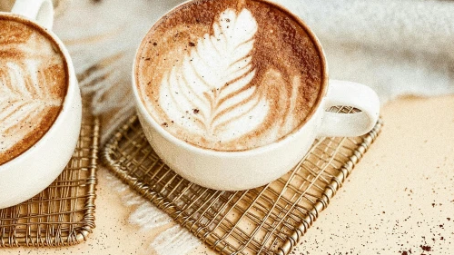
* **lens-to-white ceramic cup at (271,152) distance:** 48.8 cm
* **the spot at pixel (170,252) camera range:** 53.0 cm
* **the cup rim at (250,150) distance from lens:** 48.9 cm
* **Euclidean distance the gold woven coaster at (243,210) to the cup handle at (351,101):** 8.5 cm
